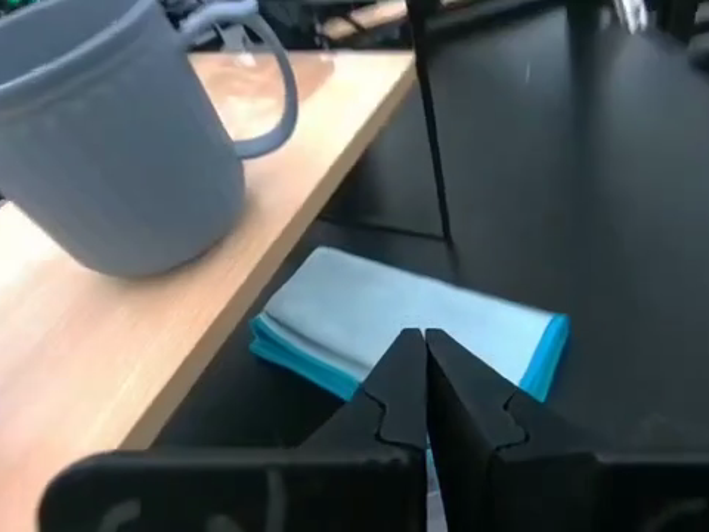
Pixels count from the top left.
Question: Measured only along the gripper's pointing direction, how far away from the fingertips is the grey-blue mug at x=98, y=148 (mm)? Leave out the unit.
Answer: 64

Question: Should the TCP slide left or right to align with the grey-blue mug at x=98, y=148?
Answer: left

